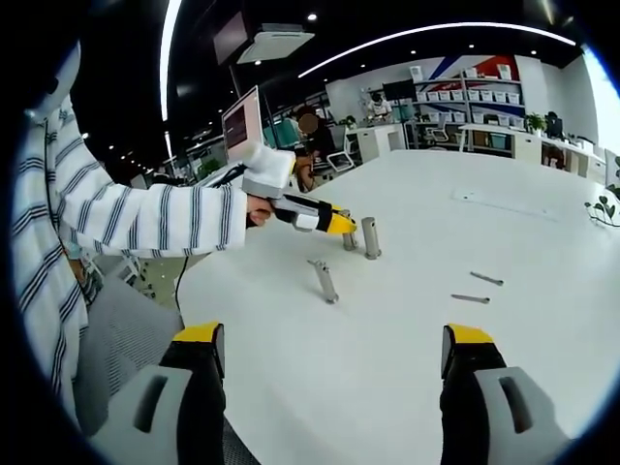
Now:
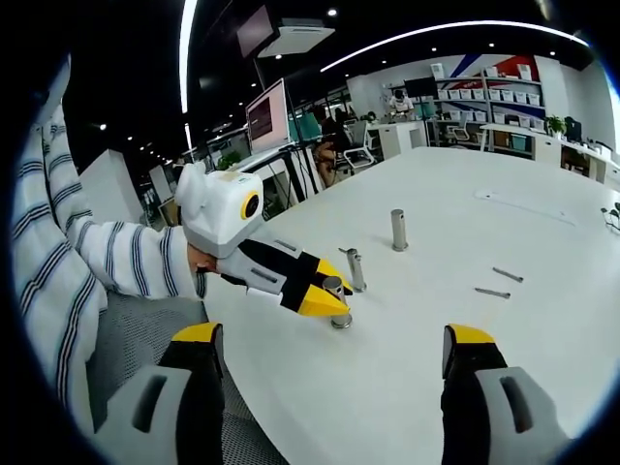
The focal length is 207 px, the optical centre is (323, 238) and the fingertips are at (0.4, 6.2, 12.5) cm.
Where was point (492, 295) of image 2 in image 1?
[470, 300]
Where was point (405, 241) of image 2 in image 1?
[378, 249]
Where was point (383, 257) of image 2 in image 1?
[355, 266]
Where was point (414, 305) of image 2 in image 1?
[387, 315]
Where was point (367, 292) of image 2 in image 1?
[339, 303]
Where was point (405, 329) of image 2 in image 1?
[378, 341]
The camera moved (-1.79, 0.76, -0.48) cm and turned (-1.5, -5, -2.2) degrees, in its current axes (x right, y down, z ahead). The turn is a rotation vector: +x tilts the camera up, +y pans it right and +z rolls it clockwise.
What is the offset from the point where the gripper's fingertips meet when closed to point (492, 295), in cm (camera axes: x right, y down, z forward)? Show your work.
Match in image 1: (470, 300)
Lens distortion: too large to triangulate
Estimated depth ~ 18.2 cm
Right of the camera ~ 20.8 cm
Down from the camera ~ 7.0 cm
From the fingertips = (right, down, depth) - fingertips = (20.8, 7.0, 18.2) - (0.4, 6.2, 12.5) = (20.4, 0.8, 5.7) cm
Is that point where the fingertips would close? no
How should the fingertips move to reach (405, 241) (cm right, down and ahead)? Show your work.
Match in image 1: (378, 249)
Lens distortion: small
With the camera's turn undone = (378, 249) rotated by (1.5, 5, 2.2) degrees = (397, 246)
Shift in x = 397 - 405 = -8 px, too small to triangulate
Estimated depth ~ 30.8 cm
Right of the camera ~ 13.0 cm
Down from the camera ~ 0.6 cm
From the fingertips = (right, down, depth) - fingertips = (13.0, 0.6, 30.8) - (0.4, 6.2, 12.5) = (12.6, -5.6, 18.3) cm
Is that point where the fingertips would close? no
